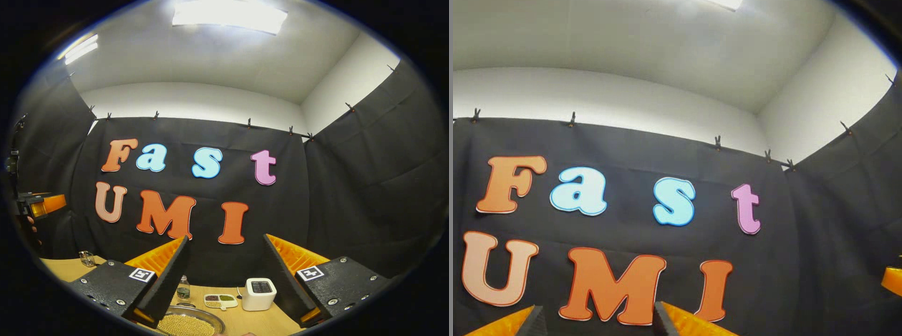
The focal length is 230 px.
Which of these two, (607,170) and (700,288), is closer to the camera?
(700,288)

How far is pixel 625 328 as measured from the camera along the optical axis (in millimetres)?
585

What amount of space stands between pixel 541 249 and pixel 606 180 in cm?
40.9

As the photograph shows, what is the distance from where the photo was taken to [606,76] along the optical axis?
214.2 centimetres

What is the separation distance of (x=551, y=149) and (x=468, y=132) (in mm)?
513

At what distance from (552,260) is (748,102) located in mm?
2672

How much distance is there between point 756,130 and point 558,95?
2.094 meters

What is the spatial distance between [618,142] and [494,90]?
1.664 m

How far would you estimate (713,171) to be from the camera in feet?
3.596

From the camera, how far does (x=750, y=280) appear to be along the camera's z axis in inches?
31.20

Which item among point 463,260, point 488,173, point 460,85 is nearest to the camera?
point 463,260

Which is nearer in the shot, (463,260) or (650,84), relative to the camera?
(463,260)

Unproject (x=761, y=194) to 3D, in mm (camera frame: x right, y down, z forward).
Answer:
(423, 127, 1076)

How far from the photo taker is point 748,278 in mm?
794

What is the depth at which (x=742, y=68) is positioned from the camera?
2.110 m

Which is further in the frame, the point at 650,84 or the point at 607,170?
the point at 650,84

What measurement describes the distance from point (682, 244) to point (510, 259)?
633 millimetres

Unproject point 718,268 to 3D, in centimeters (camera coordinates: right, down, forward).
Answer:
(18.3, 41.0, 79.0)

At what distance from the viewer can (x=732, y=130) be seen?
2.340 meters

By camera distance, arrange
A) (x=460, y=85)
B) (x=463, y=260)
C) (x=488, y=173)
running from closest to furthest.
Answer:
(x=463, y=260), (x=488, y=173), (x=460, y=85)

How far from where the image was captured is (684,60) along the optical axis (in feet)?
6.904

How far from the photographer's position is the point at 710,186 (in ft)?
3.385

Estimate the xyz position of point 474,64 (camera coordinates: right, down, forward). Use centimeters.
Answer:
(-205.3, -154.7, 159.9)
